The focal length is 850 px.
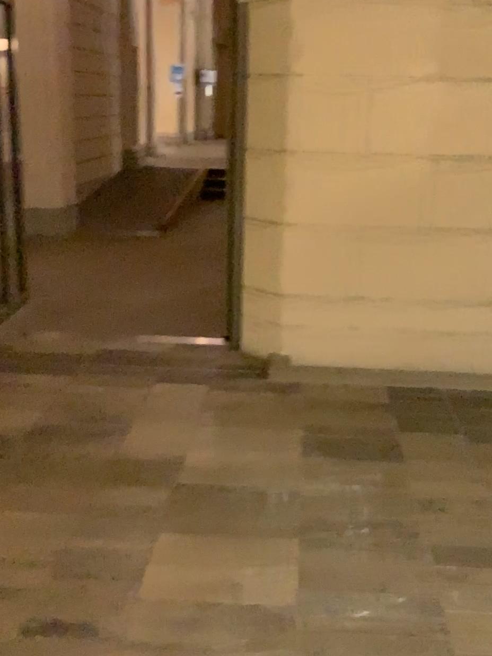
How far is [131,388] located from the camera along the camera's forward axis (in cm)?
446

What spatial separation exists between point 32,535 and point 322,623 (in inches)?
42.8

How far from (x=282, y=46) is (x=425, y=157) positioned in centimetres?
99

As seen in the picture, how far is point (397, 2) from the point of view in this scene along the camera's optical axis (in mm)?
4443

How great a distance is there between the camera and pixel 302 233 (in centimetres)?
479

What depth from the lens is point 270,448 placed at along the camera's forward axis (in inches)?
148

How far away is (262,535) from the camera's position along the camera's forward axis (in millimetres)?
3024

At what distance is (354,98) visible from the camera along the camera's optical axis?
4582mm

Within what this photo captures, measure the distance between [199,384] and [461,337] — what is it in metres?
1.54

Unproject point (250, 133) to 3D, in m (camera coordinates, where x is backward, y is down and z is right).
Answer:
(-4.81, -1.10, 0.03)

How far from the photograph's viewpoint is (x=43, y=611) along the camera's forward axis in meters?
2.56

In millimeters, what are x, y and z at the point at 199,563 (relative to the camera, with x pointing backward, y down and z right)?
(-2836, 780, -155)

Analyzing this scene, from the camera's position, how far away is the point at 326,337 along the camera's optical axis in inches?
194

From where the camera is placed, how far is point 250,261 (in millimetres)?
4939

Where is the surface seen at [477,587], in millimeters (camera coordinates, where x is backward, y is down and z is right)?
(-2728, 830, 741)

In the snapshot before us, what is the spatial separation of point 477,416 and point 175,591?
2107 millimetres

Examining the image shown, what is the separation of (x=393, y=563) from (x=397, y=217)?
2.37 metres
